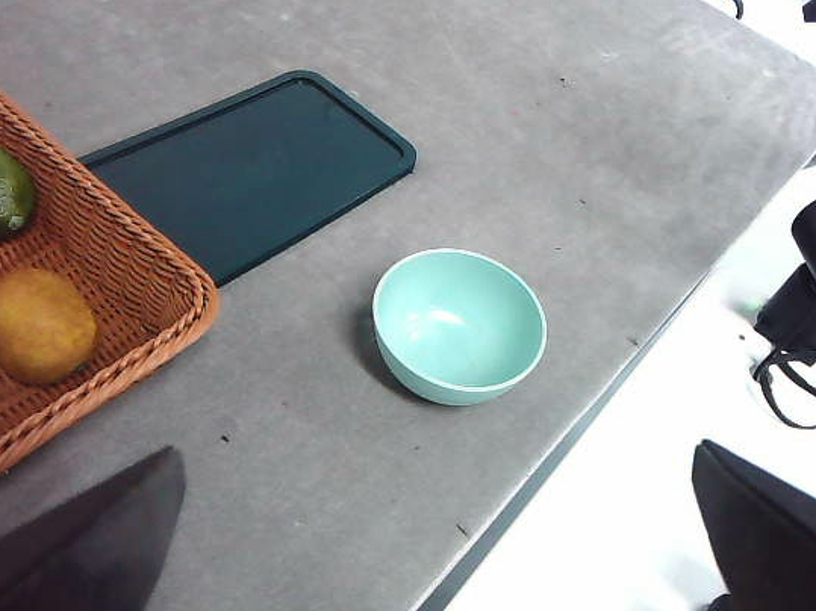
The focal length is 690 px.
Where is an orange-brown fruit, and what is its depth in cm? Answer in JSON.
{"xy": [37, 324], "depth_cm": 39.3}
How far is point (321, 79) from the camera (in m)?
0.668
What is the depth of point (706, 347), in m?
0.563
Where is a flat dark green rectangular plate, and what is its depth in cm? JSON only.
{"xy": [250, 167], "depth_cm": 57.9}
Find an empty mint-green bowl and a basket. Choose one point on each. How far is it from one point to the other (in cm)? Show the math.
Empty mint-green bowl: at (459, 324), depth ≈ 51.9 cm
Basket: at (174, 313), depth ≈ 43.2 cm
Offset across the image ≈ 18.1 cm
Depth offset = 51.9 - 43.2 = 8.7 cm
Total distance = sqrt(offset across the image^2 + depth offset^2) = sqrt(18.1^2 + 8.7^2) = 20.1 cm
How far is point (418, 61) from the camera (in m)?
0.736
